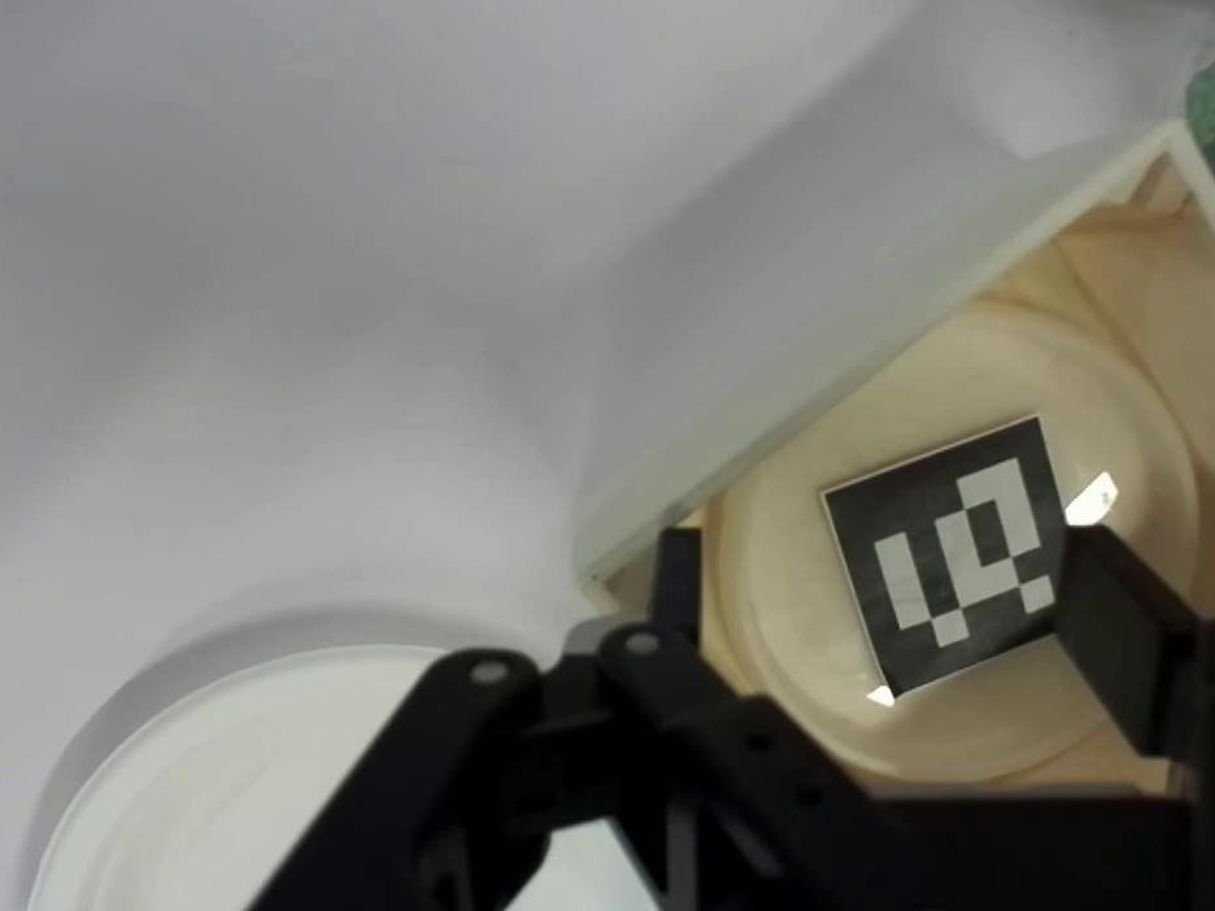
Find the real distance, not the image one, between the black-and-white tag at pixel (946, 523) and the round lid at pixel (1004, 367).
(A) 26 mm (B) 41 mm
B
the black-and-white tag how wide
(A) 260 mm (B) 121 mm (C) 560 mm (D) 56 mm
D
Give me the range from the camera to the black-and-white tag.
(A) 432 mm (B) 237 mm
B
